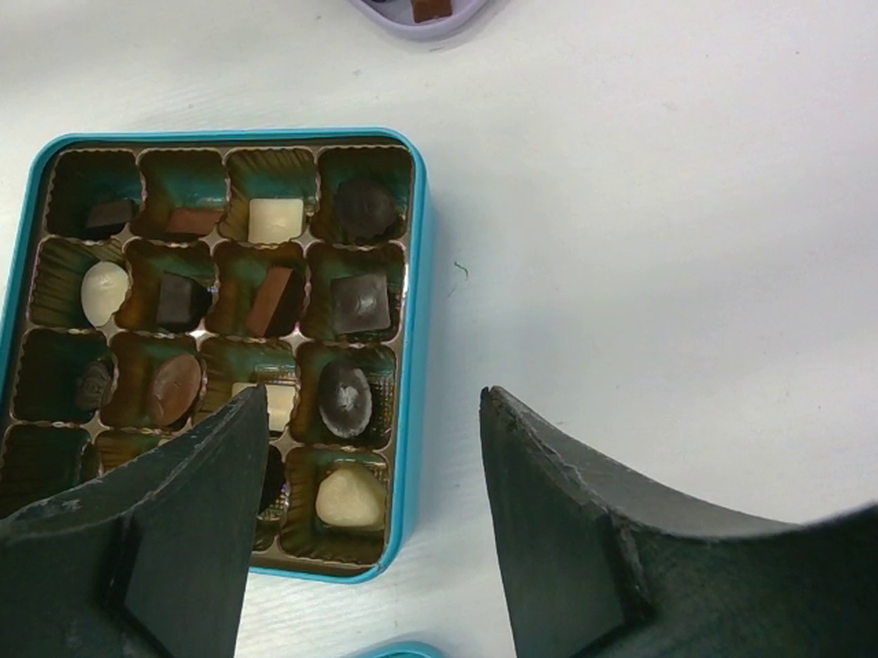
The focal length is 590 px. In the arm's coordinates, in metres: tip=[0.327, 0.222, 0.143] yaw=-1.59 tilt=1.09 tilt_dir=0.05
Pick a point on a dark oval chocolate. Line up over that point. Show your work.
Dark oval chocolate: at (343, 387)
Spot straight below the gripper: (402, 416)
Offset right in the picture ≈ -0.027 m
Offset up in the picture ≈ 0.014 m
Picture right, in the arm's axes = (cos(yaw), sin(yaw)) = (cos(-1.59), sin(-1.59)) = (-0.019, -1.000)
Picture up, in the arm's axes = (-sin(yaw), cos(yaw)) = (1.000, -0.019)
Move = offset right * picture right + offset up * picture up = -0.027 * (-0.019, -1.000) + 0.014 * (1.000, -0.019) = (0.015, 0.027) m
Goal = tip + move = (0.327, 0.222) + (0.015, 0.027) = (0.342, 0.249) m
Distance to move = sqrt(0.015^2 + 0.027^2) = 0.031 m
Lined up before the move (within 0.02 m)? 0.031 >= 0.02, so no
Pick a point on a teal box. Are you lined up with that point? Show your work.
Teal box: at (169, 174)
Spot straight below the gripper: (402, 416)
Offset right in the picture ≈ -0.113 m
Offset up in the picture ≈ 0.118 m
Picture right, in the arm's axes = (cos(yaw), sin(yaw)) = (cos(-1.59), sin(-1.59)) = (-0.019, -1.000)
Picture up, in the arm's axes = (-sin(yaw), cos(yaw)) = (1.000, -0.019)
Move = offset right * picture right + offset up * picture up = -0.113 * (-0.019, -1.000) + 0.118 * (1.000, -0.019) = (0.120, 0.111) m
Goal = tip + move = (0.327, 0.222) + (0.120, 0.111) = (0.447, 0.333) m
Distance to move = sqrt(0.120^2 + 0.111^2) = 0.163 m
Lined up (within 0.02 m)? 0.163 >= 0.02, so no
